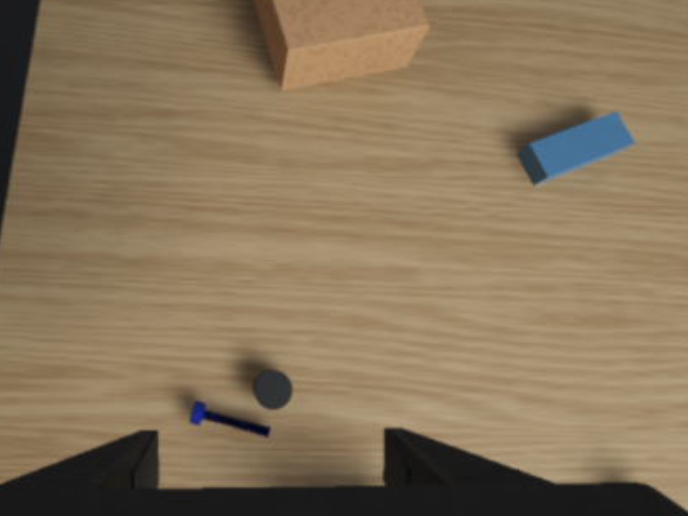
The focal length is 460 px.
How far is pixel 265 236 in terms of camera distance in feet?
0.849

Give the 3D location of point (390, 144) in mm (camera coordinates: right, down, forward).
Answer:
(26, -70, 291)

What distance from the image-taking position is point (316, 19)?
0.255 metres

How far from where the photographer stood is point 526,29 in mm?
336

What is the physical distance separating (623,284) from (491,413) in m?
0.118

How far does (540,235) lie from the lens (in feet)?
0.987

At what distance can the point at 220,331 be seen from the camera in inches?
9.47

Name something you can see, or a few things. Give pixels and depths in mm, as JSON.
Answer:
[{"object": "cap", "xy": [272, 388], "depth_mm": 229}, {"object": "block", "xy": [574, 147], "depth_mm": 304}, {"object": "bolt", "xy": [226, 420], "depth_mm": 224}]

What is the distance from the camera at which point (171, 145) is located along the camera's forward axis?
10.13 inches

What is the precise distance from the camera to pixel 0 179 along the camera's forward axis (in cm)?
92.7

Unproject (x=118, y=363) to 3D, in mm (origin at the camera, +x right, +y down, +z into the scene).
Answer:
(-119, 55, 224)

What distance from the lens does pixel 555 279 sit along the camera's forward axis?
0.972 feet
